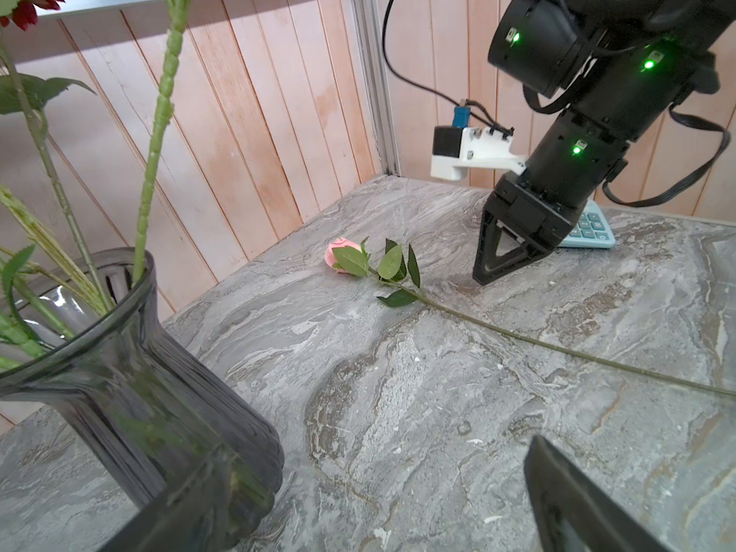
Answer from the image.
1. Quick one: fingertip distance to the vase at pixel (143, 402)?
1) 292 mm
2) 1007 mm
3) 542 mm
4) 157 mm
4
